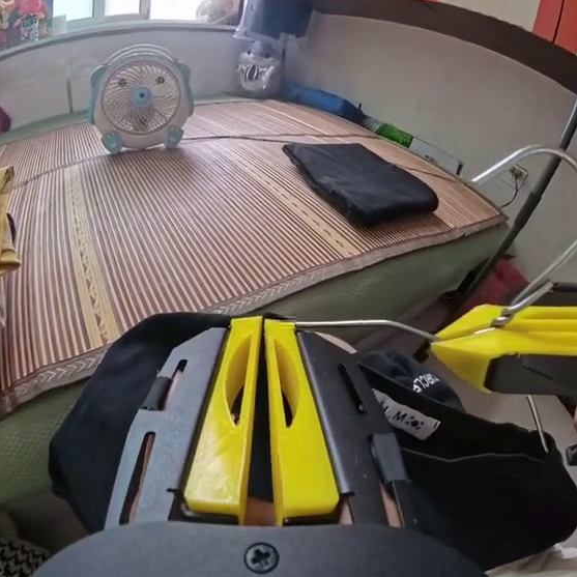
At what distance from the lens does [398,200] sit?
0.788 m

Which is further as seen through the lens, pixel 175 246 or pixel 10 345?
pixel 175 246

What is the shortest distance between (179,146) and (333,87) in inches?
63.26

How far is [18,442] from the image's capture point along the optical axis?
252mm

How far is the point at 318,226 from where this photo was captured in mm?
698

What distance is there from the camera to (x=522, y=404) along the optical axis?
1218 millimetres

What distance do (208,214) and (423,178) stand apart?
95.5 cm

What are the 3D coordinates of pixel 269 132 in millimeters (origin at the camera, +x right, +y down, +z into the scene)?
(-74, -715, 1245)

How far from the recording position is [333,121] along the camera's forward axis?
5.330ft

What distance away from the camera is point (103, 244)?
1.691 ft

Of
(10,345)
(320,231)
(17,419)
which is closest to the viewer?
(17,419)

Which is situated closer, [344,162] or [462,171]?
[344,162]

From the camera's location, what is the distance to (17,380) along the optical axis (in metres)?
0.290

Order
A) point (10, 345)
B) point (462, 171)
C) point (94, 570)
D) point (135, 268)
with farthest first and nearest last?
point (462, 171) → point (135, 268) → point (10, 345) → point (94, 570)

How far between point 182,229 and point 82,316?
0.283m

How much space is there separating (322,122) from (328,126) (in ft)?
0.271

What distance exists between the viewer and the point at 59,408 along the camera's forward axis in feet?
0.975

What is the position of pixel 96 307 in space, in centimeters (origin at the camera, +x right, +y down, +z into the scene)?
(-31.1, 2.1, 41.2)

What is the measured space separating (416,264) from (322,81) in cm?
201.6

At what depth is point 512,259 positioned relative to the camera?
1.370 m

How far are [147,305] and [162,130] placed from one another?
2.526 ft

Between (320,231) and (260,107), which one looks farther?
(260,107)

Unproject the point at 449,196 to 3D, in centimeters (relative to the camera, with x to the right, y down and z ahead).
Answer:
(65.9, -39.6, 109.4)
